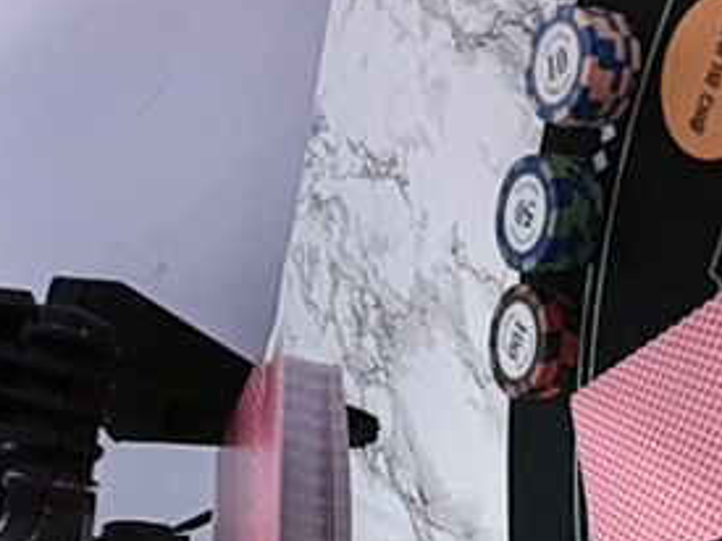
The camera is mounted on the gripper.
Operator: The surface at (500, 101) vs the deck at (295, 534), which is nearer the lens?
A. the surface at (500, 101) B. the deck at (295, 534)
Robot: B. the deck at (295, 534)
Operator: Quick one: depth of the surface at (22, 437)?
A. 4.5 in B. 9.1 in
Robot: A. 4.5 in
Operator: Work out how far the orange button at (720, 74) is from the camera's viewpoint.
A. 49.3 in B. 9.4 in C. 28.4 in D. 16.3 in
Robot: B. 9.4 in
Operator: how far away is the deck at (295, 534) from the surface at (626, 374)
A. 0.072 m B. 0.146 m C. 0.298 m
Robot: B. 0.146 m
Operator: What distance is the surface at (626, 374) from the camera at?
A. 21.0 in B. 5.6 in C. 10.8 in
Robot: C. 10.8 in
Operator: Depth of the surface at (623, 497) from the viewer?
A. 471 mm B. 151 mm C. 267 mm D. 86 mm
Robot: C. 267 mm
